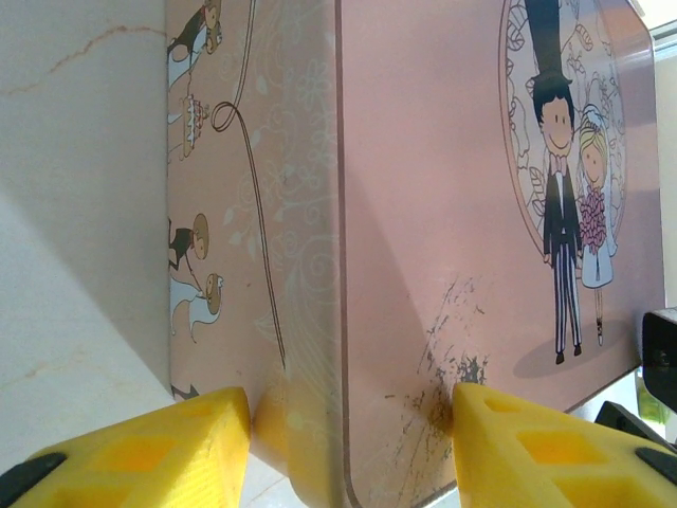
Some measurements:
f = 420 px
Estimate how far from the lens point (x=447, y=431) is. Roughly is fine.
about 4 inches
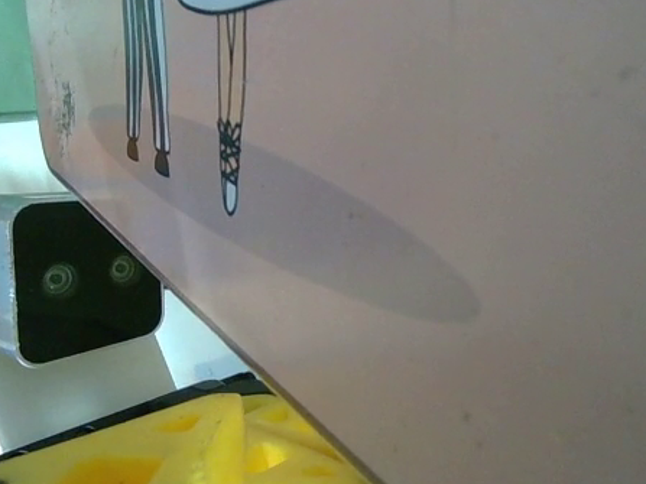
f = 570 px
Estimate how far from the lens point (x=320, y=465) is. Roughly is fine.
about 4 inches
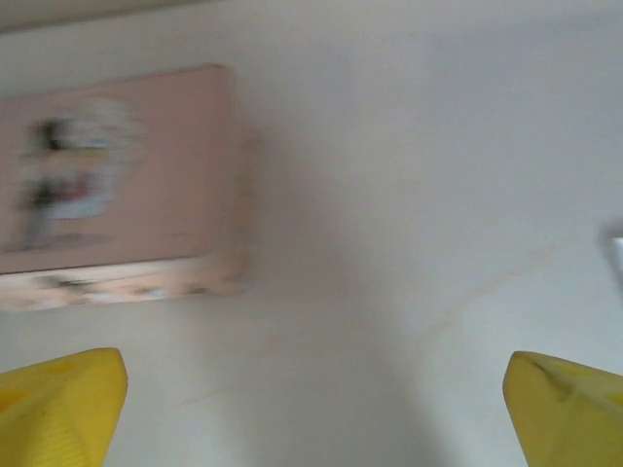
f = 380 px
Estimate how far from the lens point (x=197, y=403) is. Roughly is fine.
about 11 inches
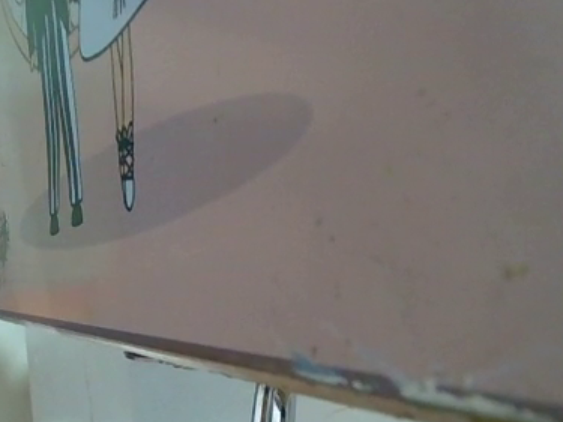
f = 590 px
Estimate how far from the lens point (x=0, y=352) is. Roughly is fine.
about 23 inches
